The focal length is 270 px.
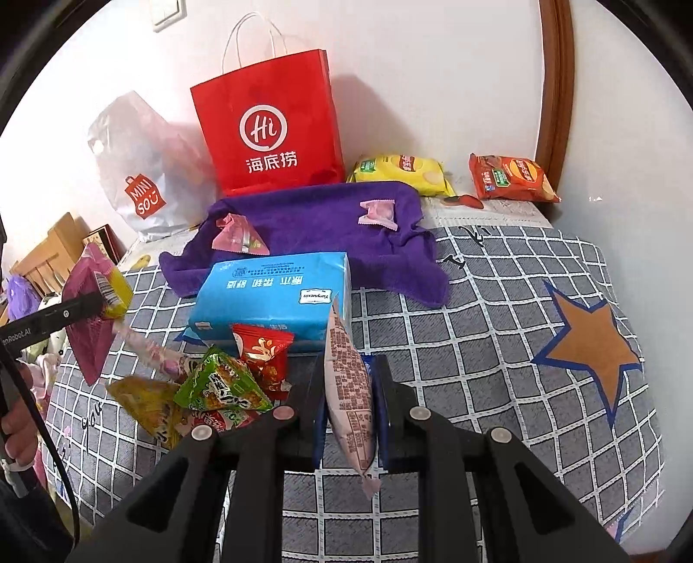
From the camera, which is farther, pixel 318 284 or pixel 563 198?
pixel 563 198

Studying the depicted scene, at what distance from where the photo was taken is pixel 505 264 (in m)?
0.31

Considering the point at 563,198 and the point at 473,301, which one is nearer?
the point at 473,301

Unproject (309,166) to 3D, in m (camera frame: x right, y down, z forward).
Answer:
(-0.071, -0.213, 0.406)

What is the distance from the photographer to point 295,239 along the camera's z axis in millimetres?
381

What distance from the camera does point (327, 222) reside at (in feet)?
1.31

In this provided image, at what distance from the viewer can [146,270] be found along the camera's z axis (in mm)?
364

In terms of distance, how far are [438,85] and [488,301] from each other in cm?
43.5

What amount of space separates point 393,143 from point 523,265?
0.35 meters

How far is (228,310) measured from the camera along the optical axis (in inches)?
8.87

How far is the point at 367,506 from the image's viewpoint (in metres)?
0.15

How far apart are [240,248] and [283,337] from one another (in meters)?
0.19

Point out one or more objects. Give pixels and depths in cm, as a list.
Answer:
- slim pale sachet [349,389]: 8.8 cm
- checked bed [476,346]: 23.6 cm

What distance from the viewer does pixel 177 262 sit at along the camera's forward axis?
1.036 feet

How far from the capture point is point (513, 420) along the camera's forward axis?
0.576 ft

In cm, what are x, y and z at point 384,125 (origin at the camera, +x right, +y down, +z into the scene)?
(6.5, -33.9, 45.5)

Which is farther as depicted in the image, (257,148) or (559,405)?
(257,148)

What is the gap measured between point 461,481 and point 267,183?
489mm
